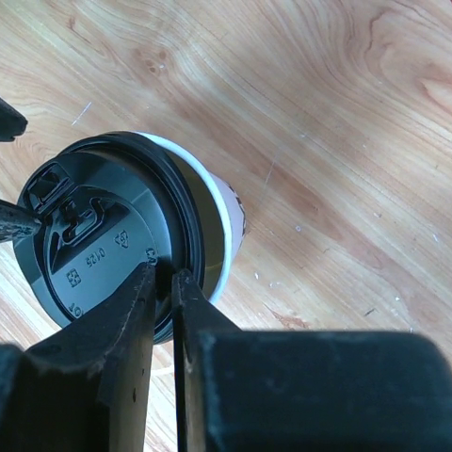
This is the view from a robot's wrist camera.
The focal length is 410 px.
Q: Check whether the black lid at pixel 107,193 sits less than 2.1 cm away from the jaw tips. Return a boolean.
A: false
